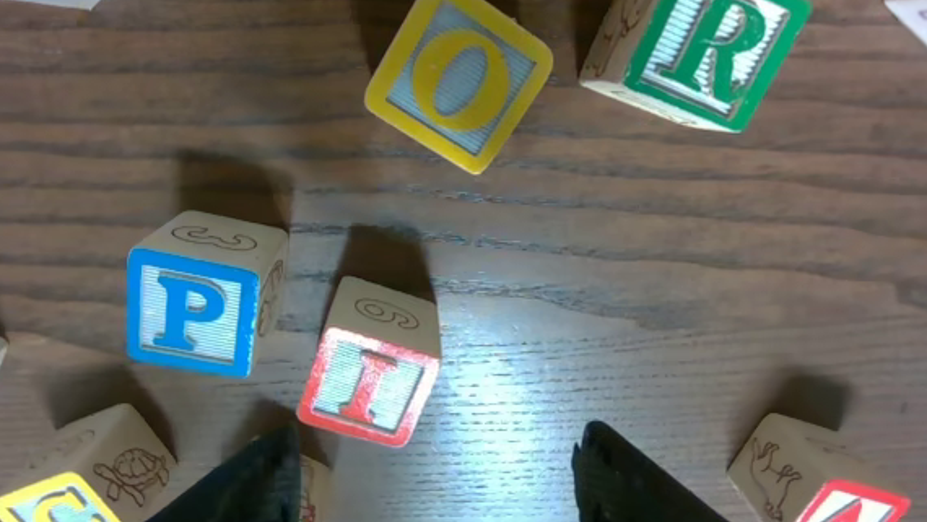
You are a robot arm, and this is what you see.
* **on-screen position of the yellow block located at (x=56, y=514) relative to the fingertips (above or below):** Below.
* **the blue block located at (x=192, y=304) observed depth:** 12 cm.
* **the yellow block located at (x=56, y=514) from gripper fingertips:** 12 cm.
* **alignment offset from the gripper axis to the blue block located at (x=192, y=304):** Left 6 cm, then up 1 cm.
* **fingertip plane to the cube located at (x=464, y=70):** 4 cm.
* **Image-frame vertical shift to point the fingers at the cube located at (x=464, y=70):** Up.
